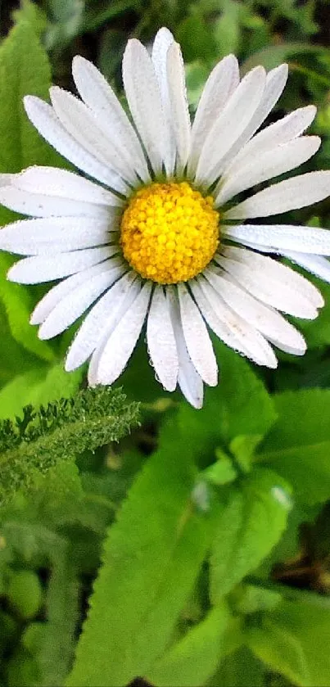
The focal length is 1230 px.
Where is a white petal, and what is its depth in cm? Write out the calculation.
Location: (163, 88)
Endpoints: (160, 29), (171, 173)
Size in the image = √((171 − 160)² + (173 − 29)²) = 144 px
Physical size ≈ 1.1 cm
Depth = focal length × physical size ÷ size in the image = 1230 × 1.1 ÷ 144 = 9.4 cm
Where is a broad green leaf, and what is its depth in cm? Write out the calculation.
Location: (248, 529)
Endpoints: (214, 601), (274, 473)
Size in the image = √((274 − 214)² + (601 − 473)²) = 141 px
Physical size ≈ 1.2 cm
Depth = focal length × physical size ÷ size in the image = 1230 × 1.2 ÷ 141 = 10.5 cm
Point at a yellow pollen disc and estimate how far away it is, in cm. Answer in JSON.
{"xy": [169, 232], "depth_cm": 9.6}
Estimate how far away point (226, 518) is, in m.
0.109
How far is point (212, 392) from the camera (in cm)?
11.4
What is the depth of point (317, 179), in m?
0.091
